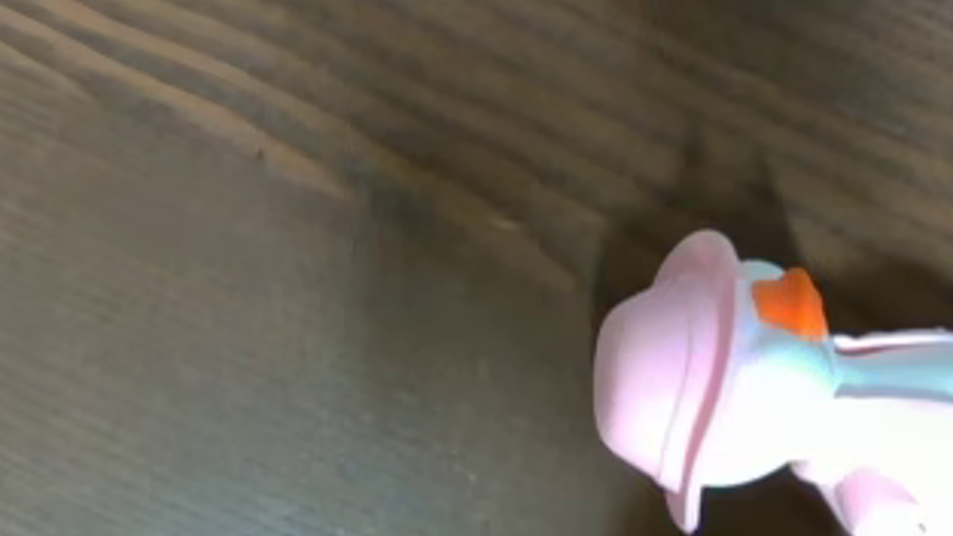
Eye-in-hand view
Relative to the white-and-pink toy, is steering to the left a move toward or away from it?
away from

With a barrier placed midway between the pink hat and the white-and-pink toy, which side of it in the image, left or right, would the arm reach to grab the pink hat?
left

